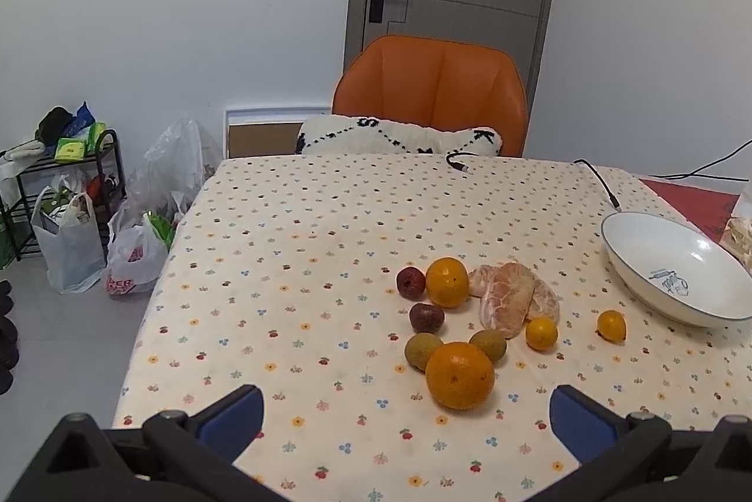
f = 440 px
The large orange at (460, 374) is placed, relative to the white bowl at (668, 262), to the left in this shot.
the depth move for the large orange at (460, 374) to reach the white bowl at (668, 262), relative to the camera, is farther
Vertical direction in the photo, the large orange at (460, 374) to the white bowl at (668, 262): up.
